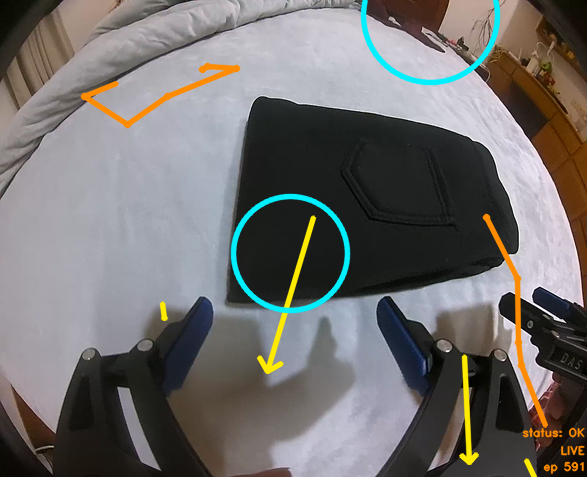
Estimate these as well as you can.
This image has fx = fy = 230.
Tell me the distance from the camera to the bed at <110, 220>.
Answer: 6.8 inches
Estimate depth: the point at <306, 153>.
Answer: 7.9 inches
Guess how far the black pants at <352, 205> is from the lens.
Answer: 7.3 inches
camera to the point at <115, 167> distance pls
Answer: 7.7 inches
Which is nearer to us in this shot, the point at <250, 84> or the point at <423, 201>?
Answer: the point at <423, 201>
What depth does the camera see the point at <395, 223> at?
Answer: 7.2 inches
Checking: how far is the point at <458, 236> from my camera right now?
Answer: 7.1 inches
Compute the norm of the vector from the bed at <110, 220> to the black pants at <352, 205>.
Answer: 9.3 inches
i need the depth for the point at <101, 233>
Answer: 6.5 inches
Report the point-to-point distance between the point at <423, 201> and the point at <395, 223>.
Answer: 1.8 inches
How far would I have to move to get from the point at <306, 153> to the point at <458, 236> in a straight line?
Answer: 6.8 inches
